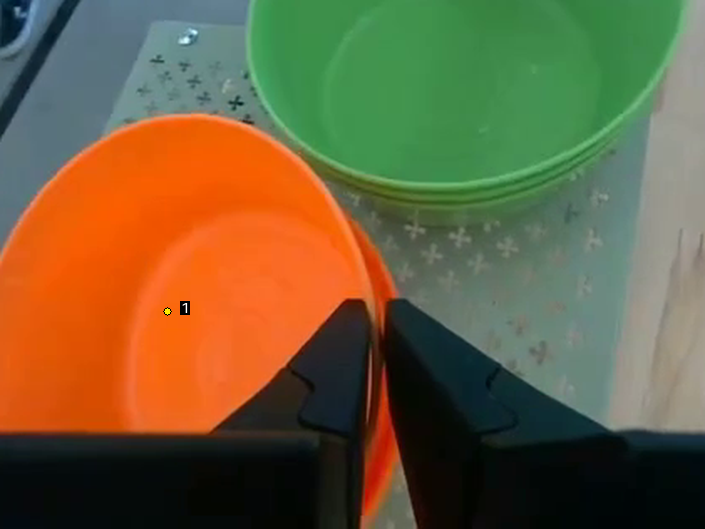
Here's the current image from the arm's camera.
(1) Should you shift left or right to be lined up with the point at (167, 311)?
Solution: Left.
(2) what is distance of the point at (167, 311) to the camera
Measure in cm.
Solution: Roughly 15.5cm.
